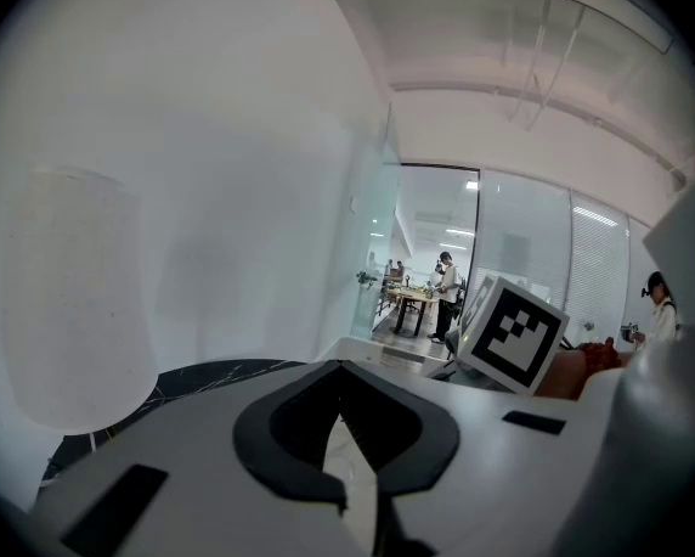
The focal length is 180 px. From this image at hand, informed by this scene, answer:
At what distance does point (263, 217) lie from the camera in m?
0.53

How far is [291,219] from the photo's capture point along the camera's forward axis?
643 mm

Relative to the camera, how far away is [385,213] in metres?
1.53

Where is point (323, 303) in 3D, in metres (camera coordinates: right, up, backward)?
(-0.131, -0.139, -1.007)

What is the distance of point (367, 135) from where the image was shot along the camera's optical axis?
1076 mm

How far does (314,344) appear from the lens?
1.00m

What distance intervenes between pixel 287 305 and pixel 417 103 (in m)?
2.72

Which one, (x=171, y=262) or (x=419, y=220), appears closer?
(x=171, y=262)

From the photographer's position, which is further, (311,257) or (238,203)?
(311,257)

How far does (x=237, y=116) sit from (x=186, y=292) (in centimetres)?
48.0

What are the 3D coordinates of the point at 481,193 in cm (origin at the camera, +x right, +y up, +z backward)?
(138.0, 84.3, -153.8)

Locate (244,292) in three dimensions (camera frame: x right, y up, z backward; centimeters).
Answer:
(-31.6, -4.6, -52.0)

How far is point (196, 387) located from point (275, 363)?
27.8 cm

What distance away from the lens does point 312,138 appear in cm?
63.2

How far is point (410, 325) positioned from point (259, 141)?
402.9 cm

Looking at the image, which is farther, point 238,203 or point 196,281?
point 238,203

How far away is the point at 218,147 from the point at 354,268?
3.563ft

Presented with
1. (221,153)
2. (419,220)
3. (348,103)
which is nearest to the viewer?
(221,153)

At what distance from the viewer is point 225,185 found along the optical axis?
38.5 cm

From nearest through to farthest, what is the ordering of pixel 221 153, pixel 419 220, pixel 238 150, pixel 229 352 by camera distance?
1. pixel 221 153
2. pixel 238 150
3. pixel 229 352
4. pixel 419 220

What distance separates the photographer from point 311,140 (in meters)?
0.63

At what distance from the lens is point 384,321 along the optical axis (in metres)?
3.69

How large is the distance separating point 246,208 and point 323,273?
543 millimetres
